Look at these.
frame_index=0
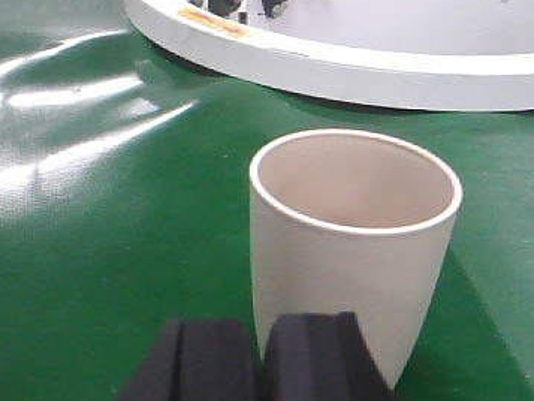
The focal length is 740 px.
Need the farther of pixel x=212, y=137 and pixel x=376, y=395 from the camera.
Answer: Pixel x=212, y=137.
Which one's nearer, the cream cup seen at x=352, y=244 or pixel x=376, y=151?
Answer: The cream cup seen at x=352, y=244.
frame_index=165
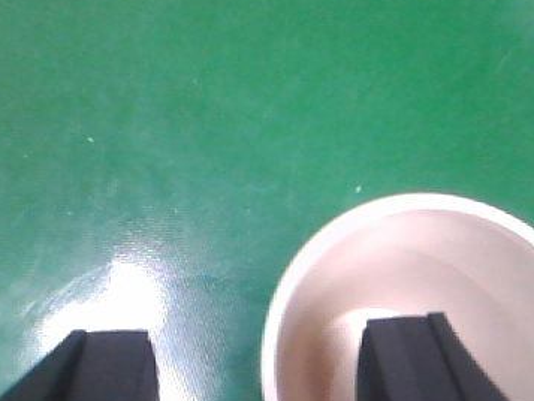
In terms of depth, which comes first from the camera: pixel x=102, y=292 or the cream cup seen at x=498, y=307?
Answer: The cream cup seen at x=498, y=307.
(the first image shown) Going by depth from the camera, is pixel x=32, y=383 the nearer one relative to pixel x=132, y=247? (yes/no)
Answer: Yes.
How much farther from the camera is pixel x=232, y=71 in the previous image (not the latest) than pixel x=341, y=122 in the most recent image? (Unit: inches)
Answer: 12.0 inches.
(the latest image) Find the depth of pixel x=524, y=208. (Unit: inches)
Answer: 11.3 inches.
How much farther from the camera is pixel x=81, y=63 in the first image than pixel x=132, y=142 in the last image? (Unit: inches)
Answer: 13.2 inches.
